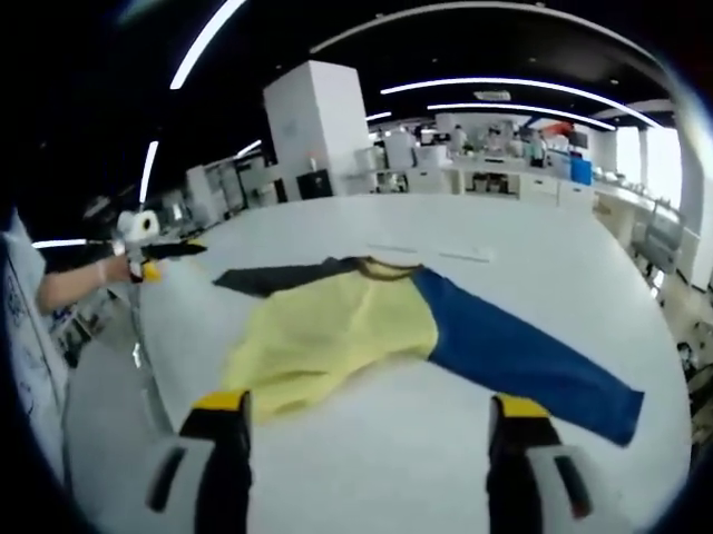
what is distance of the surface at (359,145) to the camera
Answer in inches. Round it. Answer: Measured from the camera, the surface at (359,145) is 116 in away.
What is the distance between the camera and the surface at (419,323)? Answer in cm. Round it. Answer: The z-distance from the camera to the surface at (419,323) is 32 cm.
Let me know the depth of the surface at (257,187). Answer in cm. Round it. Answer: The z-distance from the camera to the surface at (257,187) is 526 cm.
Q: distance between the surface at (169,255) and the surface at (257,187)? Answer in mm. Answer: The distance from the surface at (169,255) to the surface at (257,187) is 6074 mm.
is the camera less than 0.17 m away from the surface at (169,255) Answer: no
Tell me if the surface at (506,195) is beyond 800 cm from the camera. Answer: no
